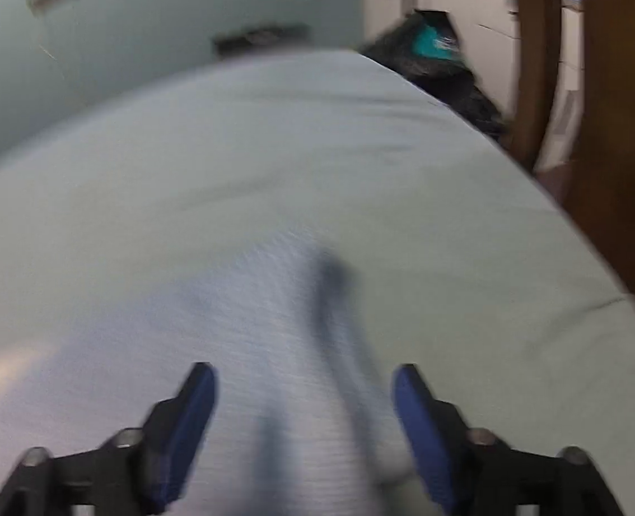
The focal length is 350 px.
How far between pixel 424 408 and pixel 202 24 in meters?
1.505

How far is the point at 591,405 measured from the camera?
6.80 inches

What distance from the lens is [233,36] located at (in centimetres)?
118.7

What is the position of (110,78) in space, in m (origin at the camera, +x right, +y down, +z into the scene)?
(-0.848, -0.771, 1.111)

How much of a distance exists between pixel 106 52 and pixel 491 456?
1.598m

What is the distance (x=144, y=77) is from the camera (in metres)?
1.168

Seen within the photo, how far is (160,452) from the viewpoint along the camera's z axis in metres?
0.063

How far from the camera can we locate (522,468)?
59mm

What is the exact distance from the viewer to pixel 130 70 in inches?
44.37

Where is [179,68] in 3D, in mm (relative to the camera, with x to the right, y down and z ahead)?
(-561, -803, 1200)

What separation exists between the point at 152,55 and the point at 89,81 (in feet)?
0.958

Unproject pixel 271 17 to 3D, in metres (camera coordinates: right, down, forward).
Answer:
(-0.177, -1.009, 1.176)

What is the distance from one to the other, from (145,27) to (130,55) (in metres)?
0.133

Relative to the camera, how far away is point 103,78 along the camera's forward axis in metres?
1.099

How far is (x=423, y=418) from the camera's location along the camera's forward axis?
8.6cm

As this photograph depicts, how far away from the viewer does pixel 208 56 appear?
1208 mm

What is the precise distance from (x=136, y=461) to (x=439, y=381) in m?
0.178

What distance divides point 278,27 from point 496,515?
1.566m
